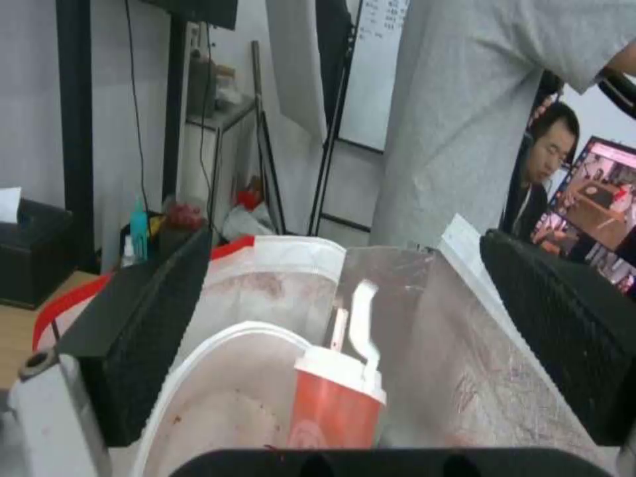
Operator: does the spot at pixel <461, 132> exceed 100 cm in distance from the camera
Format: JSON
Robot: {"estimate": false}
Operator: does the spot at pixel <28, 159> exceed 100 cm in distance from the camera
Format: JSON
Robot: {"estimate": false}
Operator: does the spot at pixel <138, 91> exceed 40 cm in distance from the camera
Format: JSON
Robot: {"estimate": true}
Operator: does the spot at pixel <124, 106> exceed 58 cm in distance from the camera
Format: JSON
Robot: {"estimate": true}
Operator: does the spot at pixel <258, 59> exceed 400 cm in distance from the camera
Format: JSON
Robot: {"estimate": false}
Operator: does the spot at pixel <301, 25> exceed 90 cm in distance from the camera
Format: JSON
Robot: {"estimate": true}
